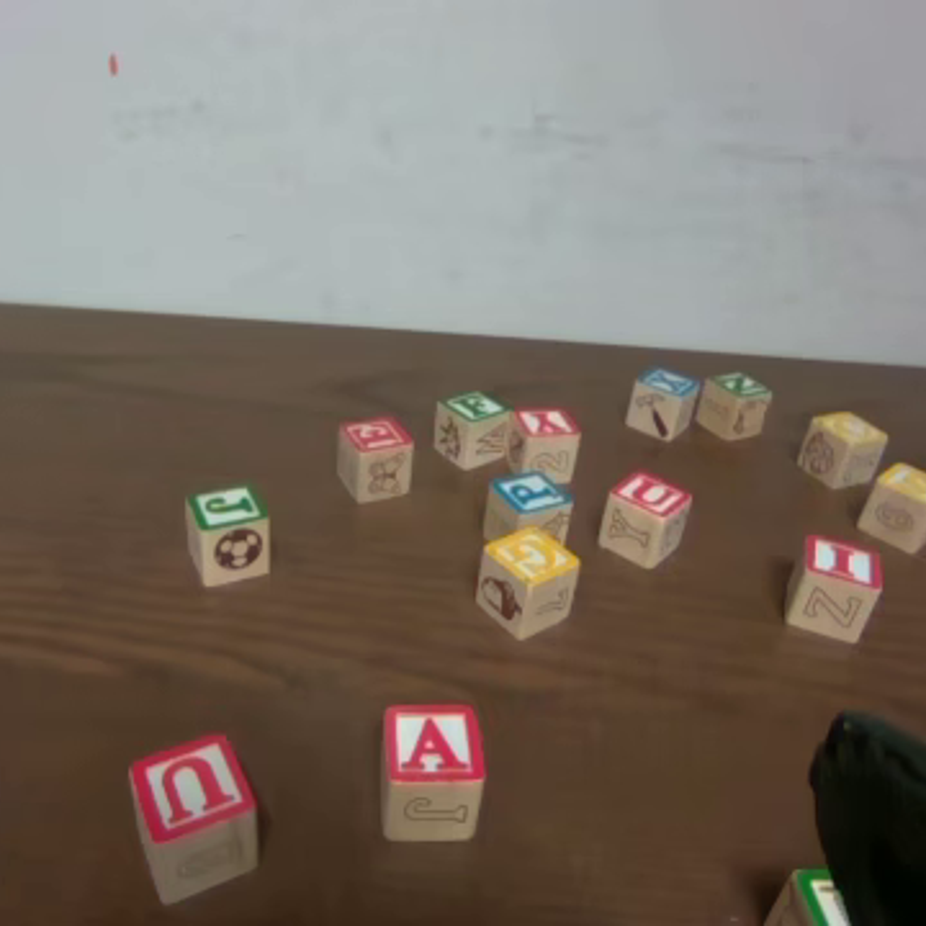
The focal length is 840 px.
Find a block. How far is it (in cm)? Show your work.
Position in the image: (194, 796)
Opposite edges: (143, 835), (252, 797)
Span in pixels = sqrt((252 - 143)^2 + (835 - 797)^2) = 115 px
Real span: about 3.1 cm
Depth = focal length * real span / span in pixels = 840 * 3.1 / 115 = 22.6 cm
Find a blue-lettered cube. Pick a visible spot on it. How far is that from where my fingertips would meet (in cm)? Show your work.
Where the fingertips would meet: pixel (388, 760), depth: about 9.5 cm
Blue-lettered cube: pixel (531, 502), depth: about 38.1 cm
Forward = object depth - fingertip depth = 38.1 - 9.5 = 28.6 cm
Right of the fingertips: about 6.2 cm
Down from the fingertips: about -1.6 cm
Straight-line distance = sqrt(forward^2 + right^2 + down^2) = sqrt(28.6^2 + 6.2^2 + (-1.6)^2) = 29.3 cm
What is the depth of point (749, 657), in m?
0.349
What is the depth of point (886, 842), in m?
0.079
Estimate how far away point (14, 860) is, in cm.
25.4
